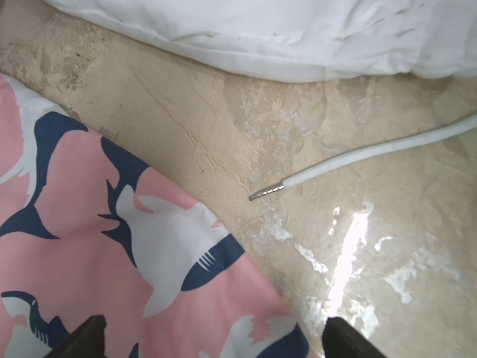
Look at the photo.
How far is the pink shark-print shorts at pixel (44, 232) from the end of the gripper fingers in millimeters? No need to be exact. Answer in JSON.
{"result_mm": 138}

